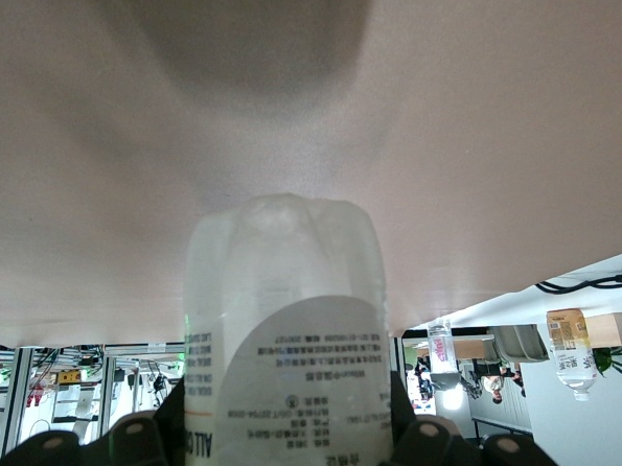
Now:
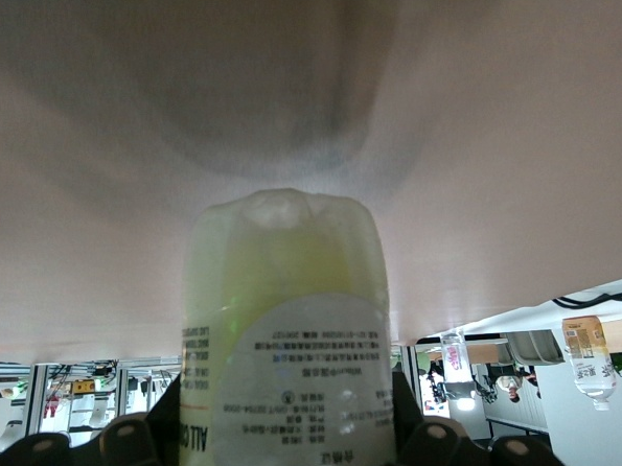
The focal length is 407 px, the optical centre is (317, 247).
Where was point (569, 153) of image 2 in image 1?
[543, 96]
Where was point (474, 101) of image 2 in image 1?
[449, 26]
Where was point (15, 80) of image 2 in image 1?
out of view
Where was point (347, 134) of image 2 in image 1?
[328, 61]
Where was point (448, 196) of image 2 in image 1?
[429, 145]
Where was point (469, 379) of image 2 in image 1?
[455, 371]
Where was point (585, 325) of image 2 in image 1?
[569, 317]
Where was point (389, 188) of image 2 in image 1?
[371, 132]
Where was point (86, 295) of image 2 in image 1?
[71, 257]
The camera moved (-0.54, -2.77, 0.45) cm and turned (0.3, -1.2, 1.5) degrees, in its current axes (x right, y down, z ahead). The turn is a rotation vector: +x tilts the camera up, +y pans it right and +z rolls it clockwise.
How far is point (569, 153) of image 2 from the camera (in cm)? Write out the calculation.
Match in image 1: (543, 96)
Lens distortion: small
Corrected for the turn = (543, 96) rotated by (-0.3, 1.2, -1.5) degrees = (550, 91)
Disparity in y = 91 - 153 = -62 px
Pixels from centre = 91 - 247 = -156 px
Depth = (focal length × move down - pixels from centre × move ahead) / disparity = (407 × (-2.77) - (-156) × 0.45) / (-62) = (-1127.39 - (-70.2)) / (-62) = -1057.19 / (-62) = 17.1 cm
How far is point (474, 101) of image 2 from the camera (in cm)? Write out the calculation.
Match in image 1: (449, 26)
Lens distortion: small
Corrected for the turn = (449, 26) rotated by (-0.3, 1.2, -1.5) degrees = (452, 24)
Disparity in y = 24 - 101 = -77 px
Pixels from centre = 24 - 247 = -223 px
Depth = (focal length × move down - pixels from centre × move ahead) / disparity = (407 × (-2.77) - (-223) × 0.45) / (-77) = (-1127.39 - (-100.35)) / (-77) = -1027.04 / (-77) = 13.3 cm
